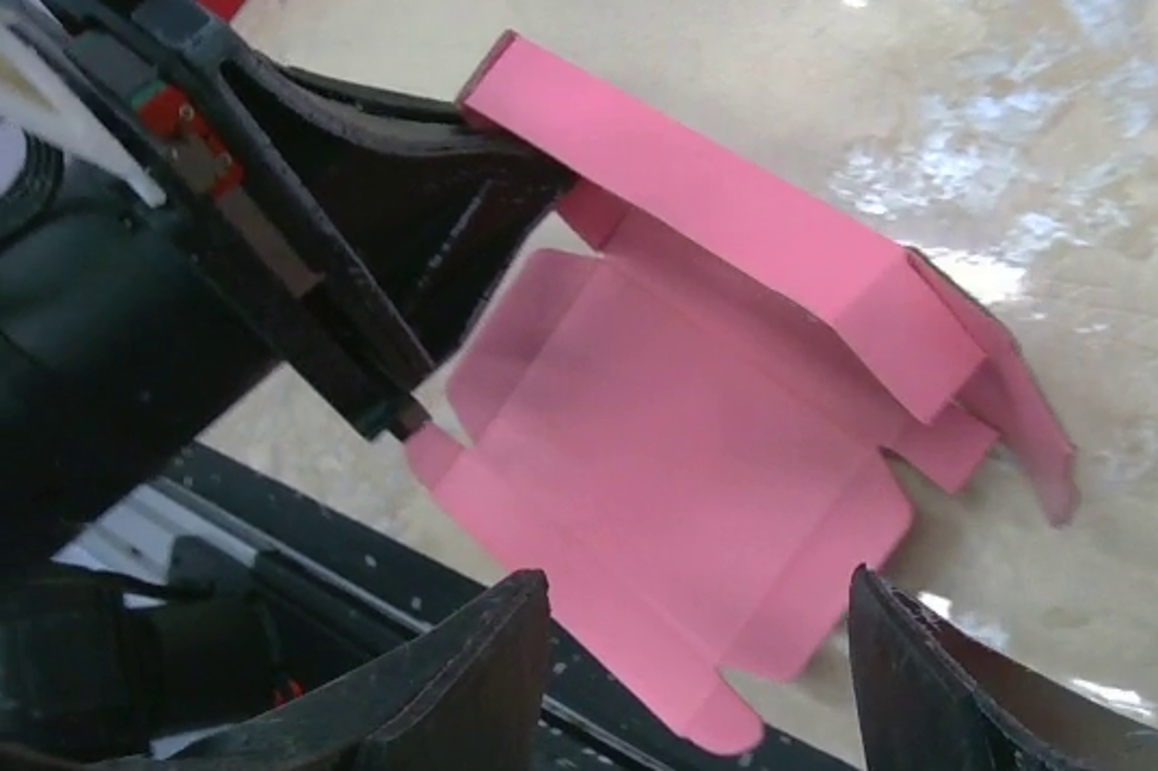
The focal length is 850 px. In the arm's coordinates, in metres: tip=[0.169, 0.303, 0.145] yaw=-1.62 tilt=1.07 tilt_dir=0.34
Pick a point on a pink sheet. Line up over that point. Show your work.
Pink sheet: pixel (681, 398)
Spot straight below the gripper: (944, 569)
Error right in the picture ≈ -0.072 m
Error up in the picture ≈ 0.055 m
Picture right, in the arm's axes = (cos(yaw), sin(yaw)) = (cos(-1.62), sin(-1.62)) = (-0.049, -0.999)
Picture up, in the arm's axes = (-sin(yaw), cos(yaw)) = (0.999, -0.049)
Move = error right × picture right + error up × picture up = -0.072 × (-0.049, -0.999) + 0.055 × (0.999, -0.049) = (0.058, 0.069) m
New position = tip + move = (0.169, 0.303) + (0.058, 0.069) = (0.227, 0.372) m
Length of the move = √(0.058² + 0.069²) = 0.090 m
Lined up already (within 0.02 m)? 0.090 ≥ 0.02, so no
